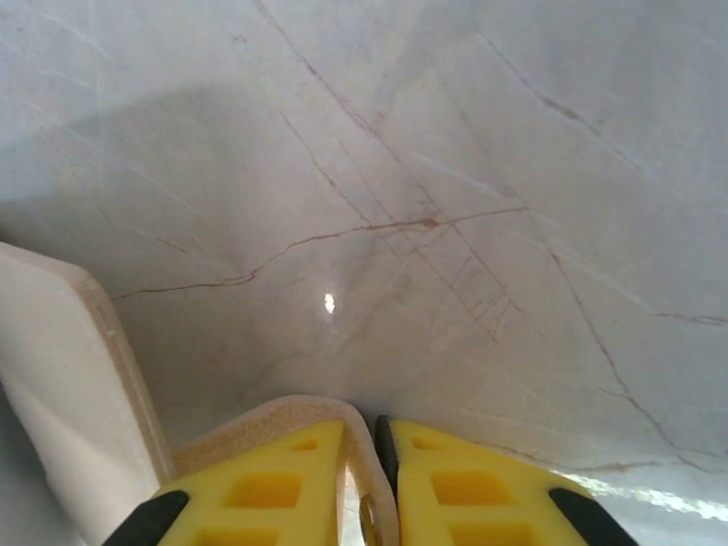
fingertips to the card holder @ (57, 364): 6.6 cm
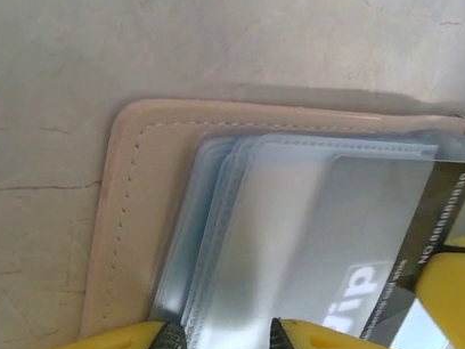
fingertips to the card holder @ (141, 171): 4.2 cm
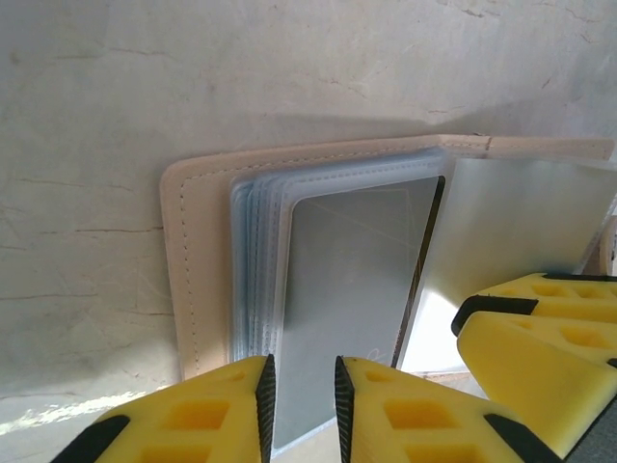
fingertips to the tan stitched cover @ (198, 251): 4.0 cm
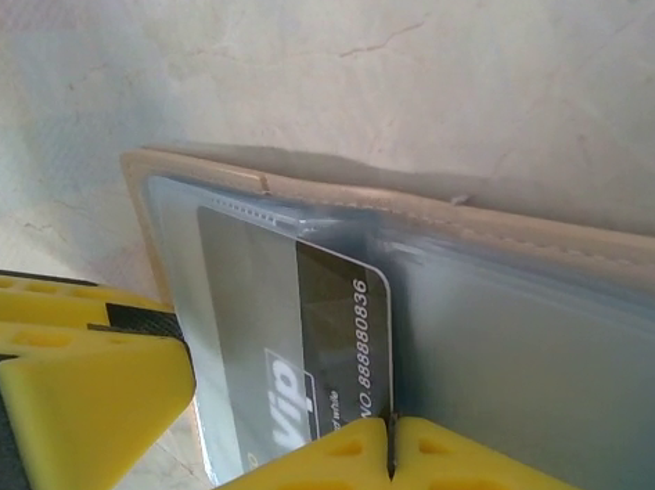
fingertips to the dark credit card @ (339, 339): 2.2 cm
